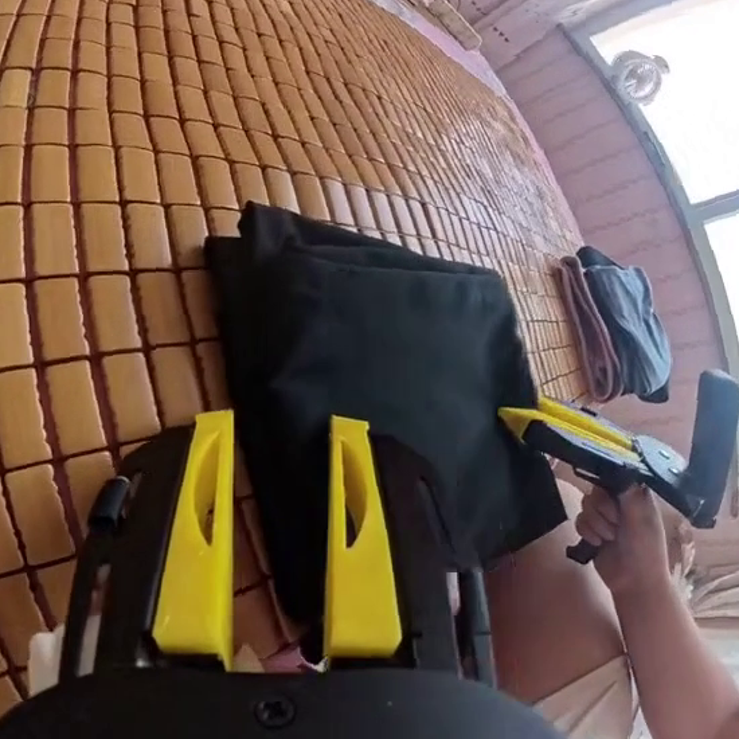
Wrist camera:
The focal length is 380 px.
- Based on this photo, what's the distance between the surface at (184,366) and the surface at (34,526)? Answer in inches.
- ~3.9 inches.
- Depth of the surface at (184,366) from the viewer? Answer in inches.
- ~6.5 inches.
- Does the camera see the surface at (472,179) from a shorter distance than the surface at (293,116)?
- No.
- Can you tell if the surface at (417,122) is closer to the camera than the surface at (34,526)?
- No.
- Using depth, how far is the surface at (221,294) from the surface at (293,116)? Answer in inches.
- ~8.2 inches.
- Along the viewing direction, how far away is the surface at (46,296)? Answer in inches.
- ~4.9 inches.
